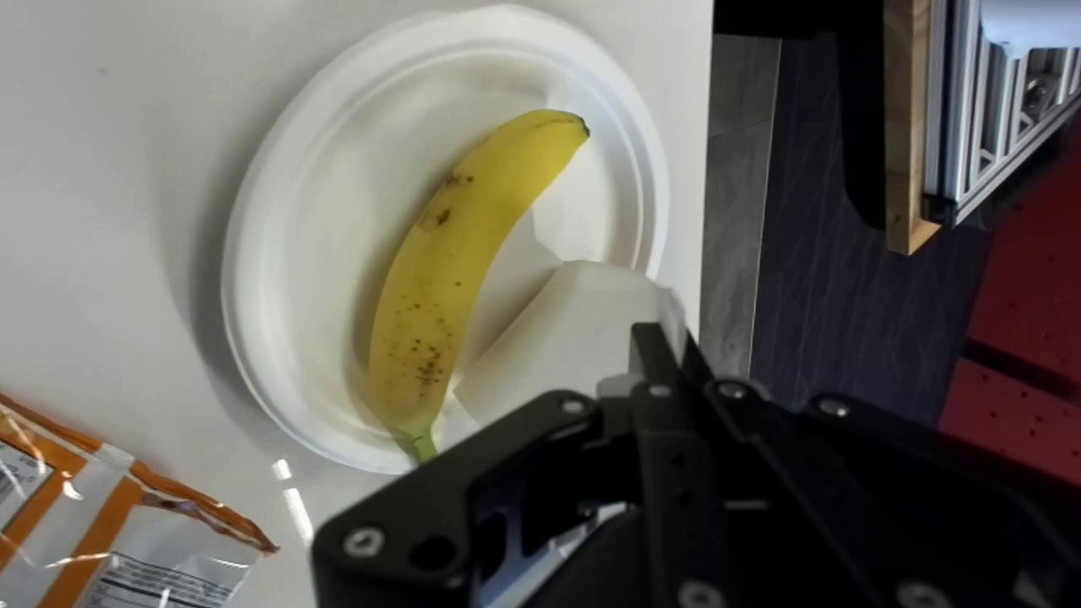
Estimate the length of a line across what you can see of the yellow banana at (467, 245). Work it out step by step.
True size: about 15.9 cm
Opposite edges: (381, 425), (532, 111)
Apparent size = sqrt((532 - 381)^2 + (425 - 111)^2) = 348 px
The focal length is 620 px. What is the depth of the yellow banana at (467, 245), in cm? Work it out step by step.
Distance from the camera = focal length * true size / apparent size = 620 * 15.9 / 348 = 28.3 cm
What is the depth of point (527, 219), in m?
0.312
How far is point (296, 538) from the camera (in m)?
0.311
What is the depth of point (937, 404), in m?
3.093
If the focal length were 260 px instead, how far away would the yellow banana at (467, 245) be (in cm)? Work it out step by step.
Distance from the camera = focal length * true size / apparent size = 260 * 15.9 / 348 = 11.9 cm
